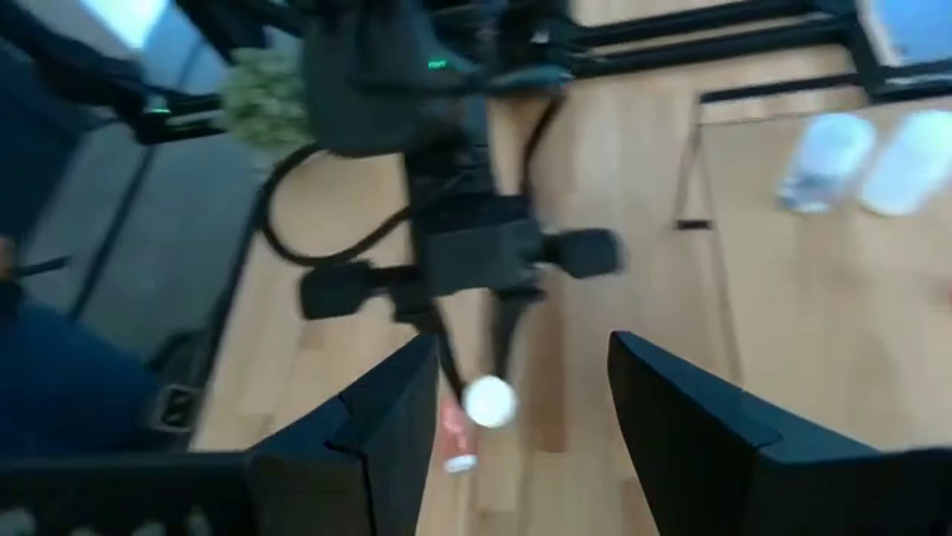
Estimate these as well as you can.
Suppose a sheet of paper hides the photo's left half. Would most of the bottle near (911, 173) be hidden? No.
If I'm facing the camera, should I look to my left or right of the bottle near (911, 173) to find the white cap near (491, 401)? Right.
